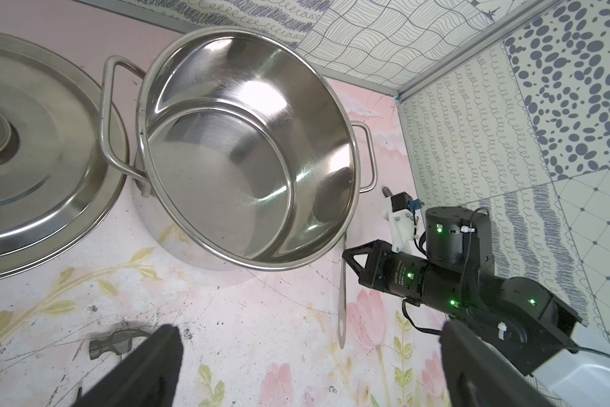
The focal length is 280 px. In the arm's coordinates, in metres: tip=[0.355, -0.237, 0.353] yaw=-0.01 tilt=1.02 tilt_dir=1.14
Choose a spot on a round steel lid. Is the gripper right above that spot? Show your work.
Round steel lid: at (16, 185)
Spot straight below the gripper: (161, 323)
Offset right in the picture ≈ -0.168 m
Offset up in the picture ≈ 0.125 m
Picture right, in the arm's axes = (cos(yaw), sin(yaw)) = (cos(-0.01), sin(-0.01)) = (1.000, -0.010)
Picture up, in the arm's axes = (-sin(yaw), cos(yaw)) = (0.010, 1.000)
Move = offset right × picture right + offset up × picture up = -0.168 × (1.000, -0.010) + 0.125 × (0.010, 1.000) = (-0.167, 0.127) m
Goal = tip + move = (0.355, -0.237) + (-0.167, 0.127) = (0.188, -0.110) m
Length of the move = √((-0.167)² + 0.127²) = 0.210 m
Lined up (within 0.02 m)? 0.210 ≥ 0.02, so no
